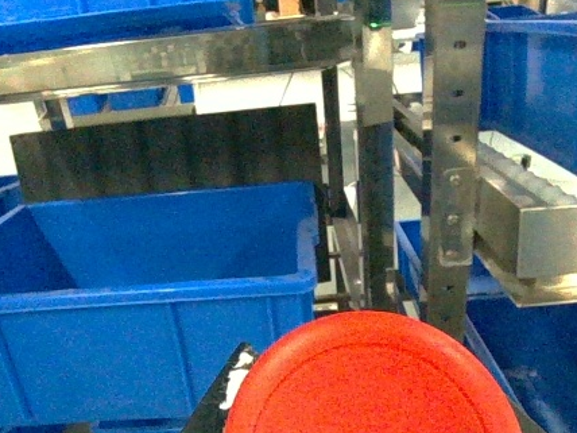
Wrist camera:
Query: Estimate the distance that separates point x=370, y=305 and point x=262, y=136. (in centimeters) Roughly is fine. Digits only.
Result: 29
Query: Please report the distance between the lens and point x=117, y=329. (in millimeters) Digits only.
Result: 534
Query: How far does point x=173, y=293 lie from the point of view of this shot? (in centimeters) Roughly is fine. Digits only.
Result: 51
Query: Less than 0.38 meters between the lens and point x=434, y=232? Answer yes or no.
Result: no
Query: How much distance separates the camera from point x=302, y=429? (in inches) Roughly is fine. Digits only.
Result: 3
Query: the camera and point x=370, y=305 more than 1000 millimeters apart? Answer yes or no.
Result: no
